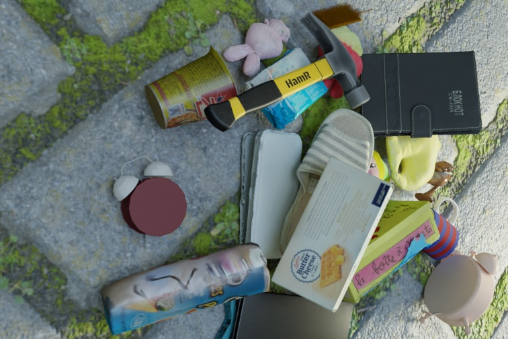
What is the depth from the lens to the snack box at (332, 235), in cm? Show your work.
Edge pixels: (363, 171), (302, 297)
Real size parallel to the image plane ≈ 21.1 cm
Size in the image = √((363 - 302)² + (297 - 171)²) = 140 px
Focal length ≈ 620 px
Distance = focal length · real size / size in the image = 620 · 21.1 / 140 = 93.4 cm
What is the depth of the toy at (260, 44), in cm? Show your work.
Edge pixels: (242, 72), (289, 28)
Real size parallel to the image plane ≈ 10.1 cm
Size in the image = √((289 - 242)² + (72 - 28)²) = 64 px
Distance = focal length · real size / size in the image = 620 · 10.1 / 64 = 97.8 cm
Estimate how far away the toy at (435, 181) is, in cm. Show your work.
Edge pixels: (447, 162), (421, 200)
Real size parallel to the image plane ≈ 9.2 cm
Size in the image = √((447 - 421)² + (200 - 162)²) = 46 px
Distance = focal length · real size / size in the image = 620 · 9.2 / 46 = 124.0 cm
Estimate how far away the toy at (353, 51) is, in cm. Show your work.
Edge pixels: (346, 26), (333, 98)
Real size parallel to the image plane ≈ 12.8 cm
Size in the image = √((346 - 333)² + (98 - 26)²) = 73 px
Distance = focal length · real size / size in the image = 620 · 12.8 / 73 = 108.7 cm
